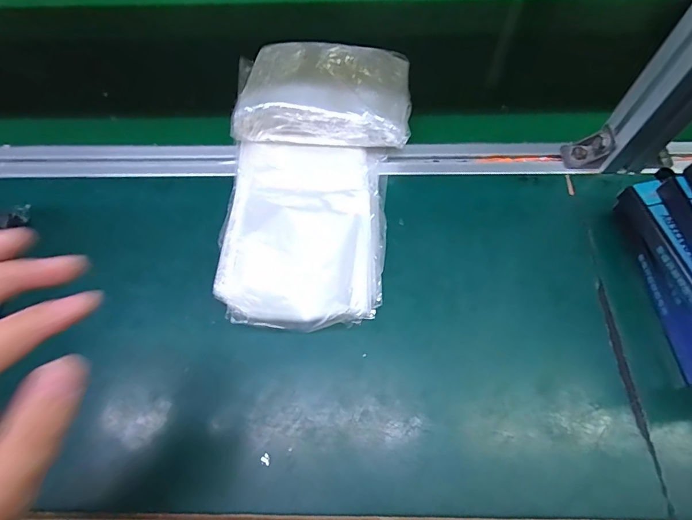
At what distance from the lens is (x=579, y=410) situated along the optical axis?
0.985 ft

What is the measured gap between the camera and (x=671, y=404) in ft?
1.198

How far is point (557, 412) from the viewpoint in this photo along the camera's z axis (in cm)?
30.0

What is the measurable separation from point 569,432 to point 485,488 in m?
0.077

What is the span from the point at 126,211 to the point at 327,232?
0.207 meters

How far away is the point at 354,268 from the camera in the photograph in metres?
0.342

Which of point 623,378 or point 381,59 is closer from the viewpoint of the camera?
point 623,378

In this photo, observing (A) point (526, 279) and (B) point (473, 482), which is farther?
(A) point (526, 279)

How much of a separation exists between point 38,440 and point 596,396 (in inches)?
13.82

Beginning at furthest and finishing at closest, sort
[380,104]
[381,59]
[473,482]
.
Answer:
1. [381,59]
2. [380,104]
3. [473,482]

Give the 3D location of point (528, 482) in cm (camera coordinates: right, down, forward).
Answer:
(12.8, 15.6, 27.8)

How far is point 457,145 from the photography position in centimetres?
43.0

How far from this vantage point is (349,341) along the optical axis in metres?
0.327

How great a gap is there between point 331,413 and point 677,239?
30.0cm

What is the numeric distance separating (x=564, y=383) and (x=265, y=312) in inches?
9.59

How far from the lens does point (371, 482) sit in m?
0.283

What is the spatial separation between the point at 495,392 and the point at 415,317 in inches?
3.30

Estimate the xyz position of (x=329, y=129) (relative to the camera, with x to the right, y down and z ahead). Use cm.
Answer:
(-1.6, -12.7, 38.5)

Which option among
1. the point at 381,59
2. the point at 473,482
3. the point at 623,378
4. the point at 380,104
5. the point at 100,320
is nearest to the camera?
the point at 473,482

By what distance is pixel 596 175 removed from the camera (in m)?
0.399

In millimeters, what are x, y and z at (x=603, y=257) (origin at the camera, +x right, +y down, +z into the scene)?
(233, -2, 357)

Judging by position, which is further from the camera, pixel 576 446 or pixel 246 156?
pixel 246 156

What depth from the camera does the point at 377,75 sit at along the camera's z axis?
1.347 feet
